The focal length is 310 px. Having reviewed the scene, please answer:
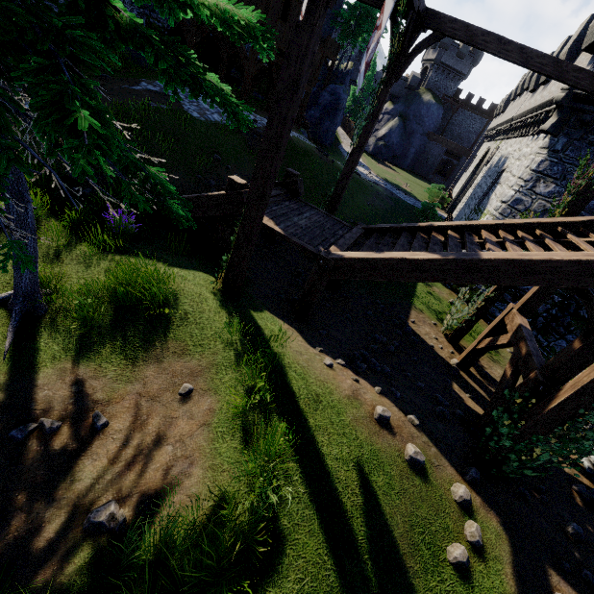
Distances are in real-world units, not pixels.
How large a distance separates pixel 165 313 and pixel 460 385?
8.20m

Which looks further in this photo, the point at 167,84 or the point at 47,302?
the point at 47,302

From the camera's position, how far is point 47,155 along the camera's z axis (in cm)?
293

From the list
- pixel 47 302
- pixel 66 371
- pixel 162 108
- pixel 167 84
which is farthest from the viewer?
pixel 162 108

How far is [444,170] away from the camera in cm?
5072

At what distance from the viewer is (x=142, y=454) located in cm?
408

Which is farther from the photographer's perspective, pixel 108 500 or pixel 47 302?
pixel 47 302

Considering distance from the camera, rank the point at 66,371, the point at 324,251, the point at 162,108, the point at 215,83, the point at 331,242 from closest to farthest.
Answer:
1. the point at 215,83
2. the point at 66,371
3. the point at 324,251
4. the point at 331,242
5. the point at 162,108

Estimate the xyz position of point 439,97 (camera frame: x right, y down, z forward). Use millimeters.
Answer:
(21831, -30447, 46999)

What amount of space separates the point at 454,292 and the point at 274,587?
1465 cm

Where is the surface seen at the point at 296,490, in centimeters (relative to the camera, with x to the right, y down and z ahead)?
(0, 252, 398)

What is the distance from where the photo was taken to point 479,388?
9209 millimetres

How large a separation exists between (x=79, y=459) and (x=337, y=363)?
170 inches

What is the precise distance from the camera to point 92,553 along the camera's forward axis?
3.16 meters

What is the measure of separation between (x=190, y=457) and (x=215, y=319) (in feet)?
7.81

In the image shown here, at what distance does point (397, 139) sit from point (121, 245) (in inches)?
1944

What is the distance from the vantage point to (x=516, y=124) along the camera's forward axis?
19175mm

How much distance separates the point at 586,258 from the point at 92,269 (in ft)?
28.9

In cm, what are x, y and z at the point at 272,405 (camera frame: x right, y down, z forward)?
(-38, 169, 478)

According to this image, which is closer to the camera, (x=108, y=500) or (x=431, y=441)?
(x=108, y=500)

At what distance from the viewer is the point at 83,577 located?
9.82ft

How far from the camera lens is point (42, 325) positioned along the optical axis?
514cm

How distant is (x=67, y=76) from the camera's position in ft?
7.54
